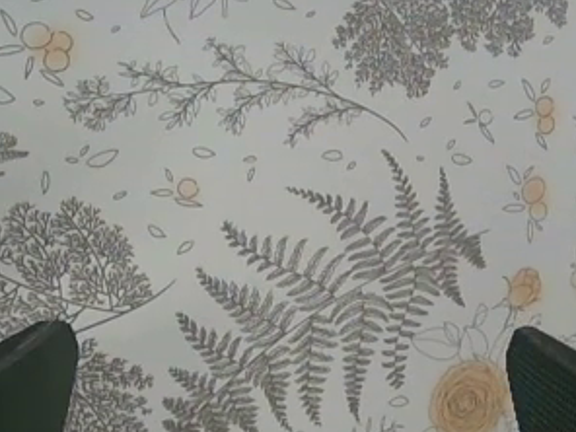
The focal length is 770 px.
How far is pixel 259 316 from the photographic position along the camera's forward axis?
293 millimetres

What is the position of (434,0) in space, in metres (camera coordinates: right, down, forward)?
(0.059, -0.086, 0.308)

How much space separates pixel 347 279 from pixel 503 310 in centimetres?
8.0

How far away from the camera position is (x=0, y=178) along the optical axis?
253 millimetres

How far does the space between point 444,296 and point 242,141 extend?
11.2 centimetres

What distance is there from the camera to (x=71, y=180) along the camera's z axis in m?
0.262

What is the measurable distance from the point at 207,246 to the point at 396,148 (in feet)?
0.283

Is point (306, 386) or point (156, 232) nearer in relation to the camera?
point (156, 232)

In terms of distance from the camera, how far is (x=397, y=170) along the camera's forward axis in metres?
0.309

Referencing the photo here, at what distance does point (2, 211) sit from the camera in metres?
0.254

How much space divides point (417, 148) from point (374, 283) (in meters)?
0.057

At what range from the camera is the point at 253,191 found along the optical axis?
0.941ft

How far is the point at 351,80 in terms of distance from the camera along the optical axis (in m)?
0.298

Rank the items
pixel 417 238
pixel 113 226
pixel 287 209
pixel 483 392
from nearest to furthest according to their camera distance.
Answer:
pixel 113 226 < pixel 287 209 < pixel 417 238 < pixel 483 392

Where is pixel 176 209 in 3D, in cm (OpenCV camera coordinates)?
(-4.0, -0.2, 27.6)

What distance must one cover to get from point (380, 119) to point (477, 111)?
0.046 meters

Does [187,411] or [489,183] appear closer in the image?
[187,411]

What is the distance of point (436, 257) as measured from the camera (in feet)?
1.053

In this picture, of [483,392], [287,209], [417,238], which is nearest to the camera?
[287,209]

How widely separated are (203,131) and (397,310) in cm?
11.0

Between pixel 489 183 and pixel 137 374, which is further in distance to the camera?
pixel 489 183

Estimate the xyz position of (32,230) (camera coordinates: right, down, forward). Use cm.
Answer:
(-8.6, 0.5, 25.8)

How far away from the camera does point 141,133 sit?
26.9cm
